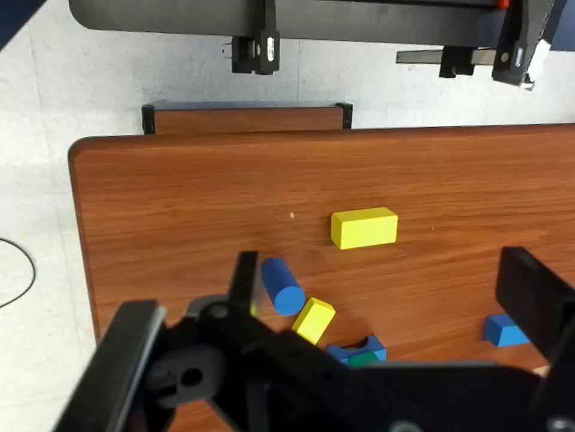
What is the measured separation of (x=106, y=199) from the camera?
0.384 m

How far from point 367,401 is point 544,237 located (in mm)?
541

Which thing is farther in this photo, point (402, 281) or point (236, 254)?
point (402, 281)

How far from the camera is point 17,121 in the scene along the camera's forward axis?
1.003m

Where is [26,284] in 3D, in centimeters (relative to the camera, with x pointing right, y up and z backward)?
(-65.2, -17.2, -112.9)

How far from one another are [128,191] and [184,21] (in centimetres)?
15.9

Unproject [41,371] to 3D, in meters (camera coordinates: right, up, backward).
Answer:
(-0.664, -0.419, -1.217)

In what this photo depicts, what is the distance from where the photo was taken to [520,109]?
136.4 centimetres

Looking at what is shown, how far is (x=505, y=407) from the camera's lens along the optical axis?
0.276 ft

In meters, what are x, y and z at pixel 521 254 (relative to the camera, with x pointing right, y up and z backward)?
(0.080, -0.013, -0.147)

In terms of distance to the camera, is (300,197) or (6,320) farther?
(6,320)

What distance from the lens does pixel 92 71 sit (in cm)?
100.9

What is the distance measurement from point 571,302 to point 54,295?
1.252 m

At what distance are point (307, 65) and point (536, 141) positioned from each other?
76.4 cm

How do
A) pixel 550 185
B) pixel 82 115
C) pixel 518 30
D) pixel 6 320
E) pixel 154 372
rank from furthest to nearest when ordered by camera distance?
pixel 6 320 → pixel 82 115 → pixel 550 185 → pixel 518 30 → pixel 154 372

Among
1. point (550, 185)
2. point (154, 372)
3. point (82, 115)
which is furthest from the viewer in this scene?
point (82, 115)

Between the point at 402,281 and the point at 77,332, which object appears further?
the point at 77,332

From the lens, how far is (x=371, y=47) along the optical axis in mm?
1167

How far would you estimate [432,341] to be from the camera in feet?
1.758

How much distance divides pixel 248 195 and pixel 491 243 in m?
0.296

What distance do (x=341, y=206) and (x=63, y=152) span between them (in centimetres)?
85.2

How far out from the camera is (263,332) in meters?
0.098

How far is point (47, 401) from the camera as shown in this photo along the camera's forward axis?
1.253 meters
